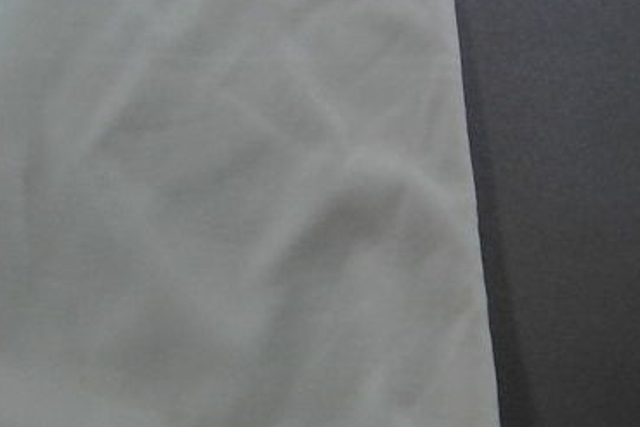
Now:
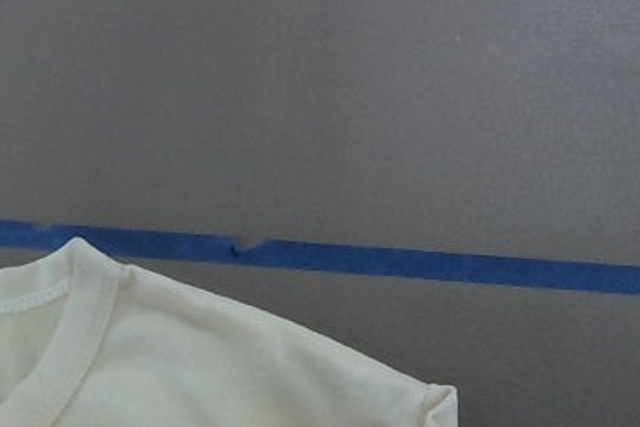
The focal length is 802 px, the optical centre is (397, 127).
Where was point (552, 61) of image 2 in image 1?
out of view
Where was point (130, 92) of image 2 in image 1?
out of view
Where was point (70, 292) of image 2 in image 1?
out of view
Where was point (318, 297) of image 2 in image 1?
out of view
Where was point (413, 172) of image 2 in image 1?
out of view
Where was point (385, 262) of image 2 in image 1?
out of view
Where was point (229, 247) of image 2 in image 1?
out of view
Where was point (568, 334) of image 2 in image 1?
out of view
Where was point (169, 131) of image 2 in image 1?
out of view
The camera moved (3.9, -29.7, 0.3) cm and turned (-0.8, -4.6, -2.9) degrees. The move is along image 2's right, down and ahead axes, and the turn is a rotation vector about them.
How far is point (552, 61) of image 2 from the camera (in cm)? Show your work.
Same point in image 1: out of view, so can't triangulate
Depth by eye: about 31.0 cm
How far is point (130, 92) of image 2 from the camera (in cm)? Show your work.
Same point in image 1: out of view, so can't triangulate
Depth by eye: about 31.2 cm
